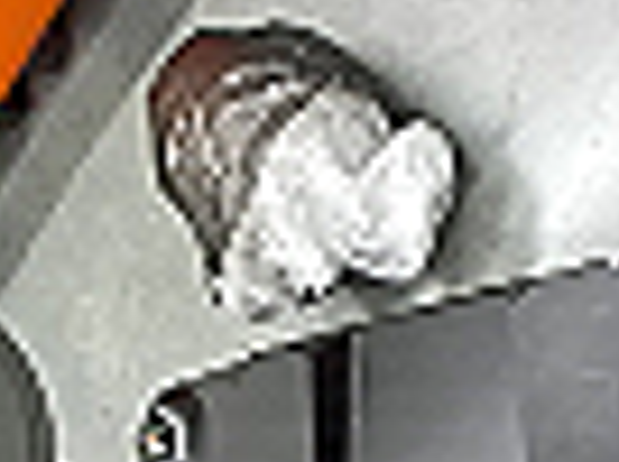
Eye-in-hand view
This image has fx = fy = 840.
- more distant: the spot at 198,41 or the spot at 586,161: The spot at 198,41
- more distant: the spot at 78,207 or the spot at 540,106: The spot at 78,207
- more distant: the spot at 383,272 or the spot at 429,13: The spot at 429,13
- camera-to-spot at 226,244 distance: 890 mm
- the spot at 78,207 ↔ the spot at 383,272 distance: 737 mm
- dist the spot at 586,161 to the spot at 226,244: 378 mm
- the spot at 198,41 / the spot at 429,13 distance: 259 mm
